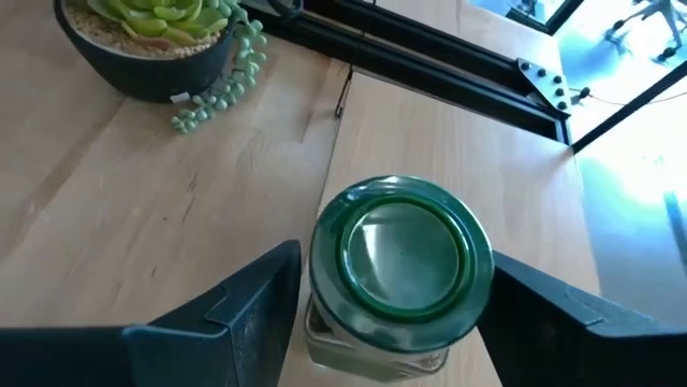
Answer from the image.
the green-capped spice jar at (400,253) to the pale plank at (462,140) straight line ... 0.20 meters
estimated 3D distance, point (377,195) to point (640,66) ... 2.92 meters
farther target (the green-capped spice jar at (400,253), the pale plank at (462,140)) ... the pale plank
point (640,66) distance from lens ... 2.20 meters
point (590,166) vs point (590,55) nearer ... point (590,166)
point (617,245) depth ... 1.43 meters
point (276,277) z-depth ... 0.08 meters
